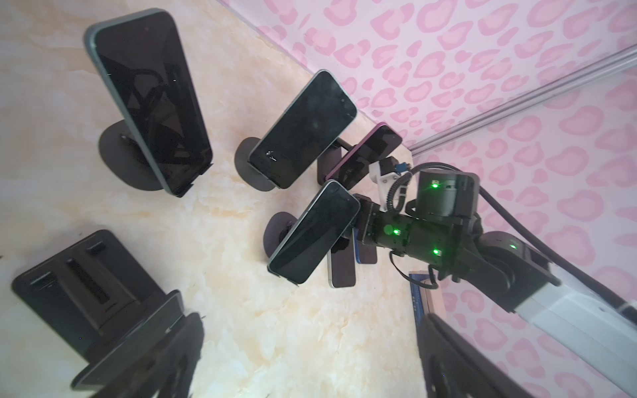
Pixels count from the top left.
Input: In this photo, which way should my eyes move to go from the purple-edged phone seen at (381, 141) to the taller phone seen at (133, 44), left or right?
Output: left
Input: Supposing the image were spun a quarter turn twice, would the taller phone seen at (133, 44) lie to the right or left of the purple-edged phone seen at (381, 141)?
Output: right
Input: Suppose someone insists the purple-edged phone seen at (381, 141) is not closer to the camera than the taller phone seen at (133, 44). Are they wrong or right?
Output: right
